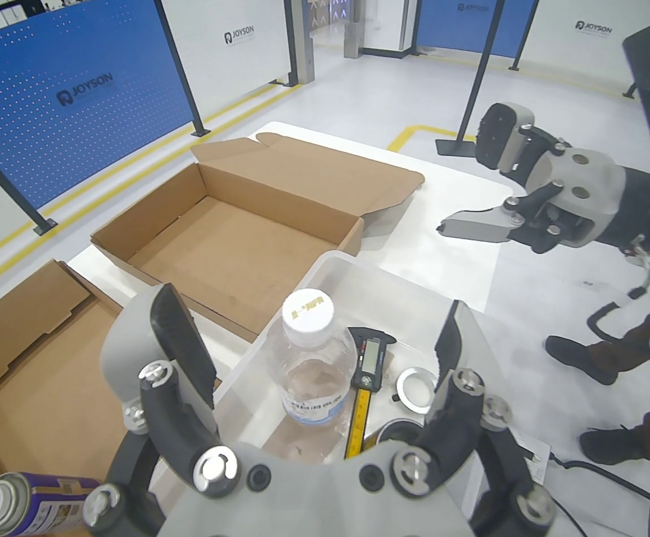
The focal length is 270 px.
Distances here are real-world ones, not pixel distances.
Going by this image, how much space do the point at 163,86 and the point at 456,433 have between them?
2830 millimetres

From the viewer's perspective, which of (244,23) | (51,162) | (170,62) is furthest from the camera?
(244,23)

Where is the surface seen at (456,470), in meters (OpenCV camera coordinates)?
(0.033, 0.050, 0.062)

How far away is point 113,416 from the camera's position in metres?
0.268

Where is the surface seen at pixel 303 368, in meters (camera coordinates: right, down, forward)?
(-0.013, 0.063, 0.165)

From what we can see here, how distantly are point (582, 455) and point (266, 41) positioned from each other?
381.2 cm

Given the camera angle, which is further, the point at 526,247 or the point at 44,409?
the point at 526,247

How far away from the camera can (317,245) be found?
43.5 cm

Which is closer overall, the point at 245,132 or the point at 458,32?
the point at 245,132

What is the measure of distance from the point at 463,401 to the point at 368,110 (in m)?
2.991

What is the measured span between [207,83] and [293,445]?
301.6 centimetres

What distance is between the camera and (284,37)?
2.931 m

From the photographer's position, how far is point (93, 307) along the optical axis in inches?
13.91

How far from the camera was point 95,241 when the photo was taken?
1.160ft

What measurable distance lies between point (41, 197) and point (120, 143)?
66.5cm

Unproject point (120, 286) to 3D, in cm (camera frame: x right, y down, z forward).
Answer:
(-30.6, 2.5, 38.2)

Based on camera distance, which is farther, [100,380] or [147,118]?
[147,118]

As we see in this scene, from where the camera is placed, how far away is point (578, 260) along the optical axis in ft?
4.585

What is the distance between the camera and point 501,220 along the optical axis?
0.192 metres

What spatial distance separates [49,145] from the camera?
63.40 inches

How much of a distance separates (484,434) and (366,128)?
2624 mm

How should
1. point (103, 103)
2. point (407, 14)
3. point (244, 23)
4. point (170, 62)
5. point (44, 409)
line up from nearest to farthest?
point (44, 409), point (103, 103), point (170, 62), point (244, 23), point (407, 14)

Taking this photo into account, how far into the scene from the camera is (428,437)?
69 millimetres
